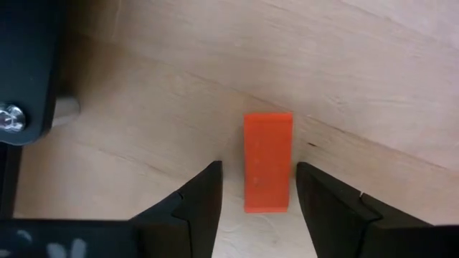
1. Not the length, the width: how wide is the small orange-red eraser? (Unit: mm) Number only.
20
